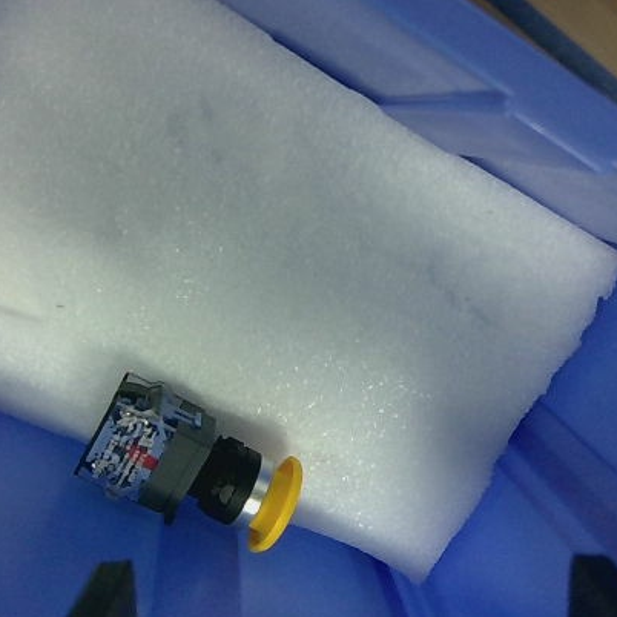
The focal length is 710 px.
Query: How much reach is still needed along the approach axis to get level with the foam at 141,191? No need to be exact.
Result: The fingertips would draw level with the foam at 141,191 after a forward move of 11 centimeters.
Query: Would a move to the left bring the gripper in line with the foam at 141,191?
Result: Yes
